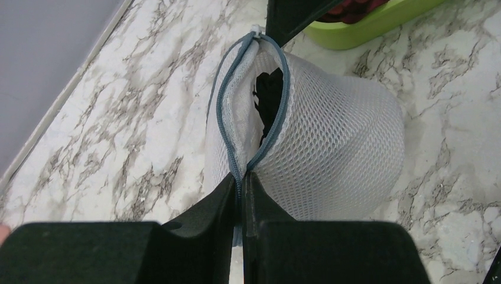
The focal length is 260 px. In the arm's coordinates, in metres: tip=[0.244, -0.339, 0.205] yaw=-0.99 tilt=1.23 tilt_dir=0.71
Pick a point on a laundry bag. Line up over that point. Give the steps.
Laundry bag: pixel (326, 162)
Where the gripper would land: (295, 208)
Gap right in the picture ≈ 0.048 m
Gap up in the picture ≈ 0.011 m
Picture right, in the arm's axes = (cos(yaw), sin(yaw)) = (cos(-0.99), sin(-0.99)) = (0.549, -0.836)
Picture up, in the arm's axes = (-sin(yaw), cos(yaw)) = (0.836, 0.549)
Move = gap right · picture right + gap up · picture up = 0.048 · (0.549, -0.836) + 0.011 · (0.836, 0.549) = (0.036, -0.034) m
Goal = tip + move = (0.244, -0.339) + (0.036, -0.034) = (0.280, -0.373) m
Length of the move = √(0.036² + (-0.034)²) = 0.050 m
Already lined up (within 0.02 m)? 0.050 ≥ 0.02, so no
